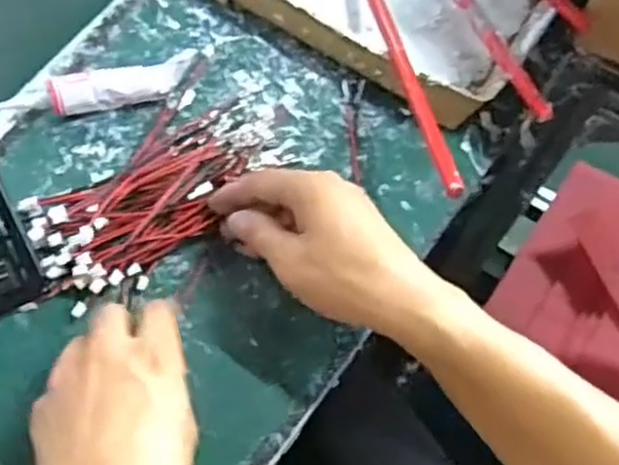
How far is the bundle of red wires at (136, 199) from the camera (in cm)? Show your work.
Endpoints: (45, 293), (254, 129)
True size ~ 16.7 cm
Size in the image = sqrt((254 - 45)**2 + (293 - 129)**2) = 266 px
Focal length ~ 700 px
Distance = focal length * true size / size in the image = 700 * 16.7 / 266 = 43.9 cm
